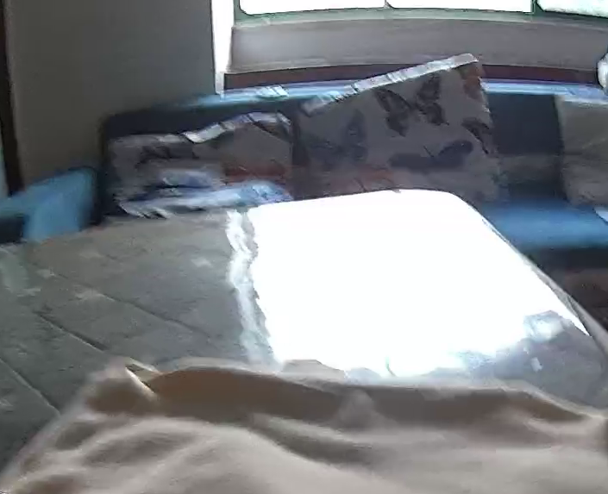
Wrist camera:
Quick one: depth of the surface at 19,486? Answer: Approx. 200 mm
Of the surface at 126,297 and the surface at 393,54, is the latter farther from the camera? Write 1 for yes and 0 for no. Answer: 1
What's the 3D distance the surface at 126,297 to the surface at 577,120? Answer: Approx. 1933 mm
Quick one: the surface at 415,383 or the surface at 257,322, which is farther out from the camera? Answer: The surface at 257,322
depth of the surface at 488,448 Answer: Approx. 200 mm
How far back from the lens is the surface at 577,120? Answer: Approx. 2021 mm
